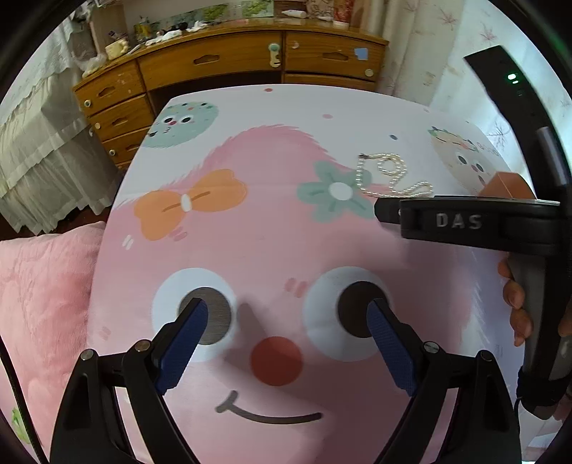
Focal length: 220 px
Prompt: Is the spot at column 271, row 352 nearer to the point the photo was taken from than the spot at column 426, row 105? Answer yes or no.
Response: yes

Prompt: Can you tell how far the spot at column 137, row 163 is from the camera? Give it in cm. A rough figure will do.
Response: approximately 21 centimetres

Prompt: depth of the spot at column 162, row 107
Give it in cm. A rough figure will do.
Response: approximately 65 centimetres

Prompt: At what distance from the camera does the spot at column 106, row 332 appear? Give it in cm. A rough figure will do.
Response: approximately 13 centimetres

